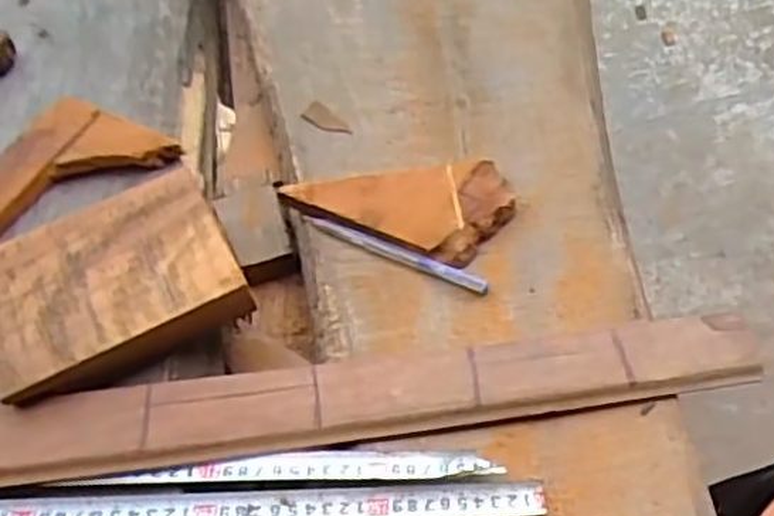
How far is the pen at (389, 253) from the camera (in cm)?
55.9
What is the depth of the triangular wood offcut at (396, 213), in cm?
57.9
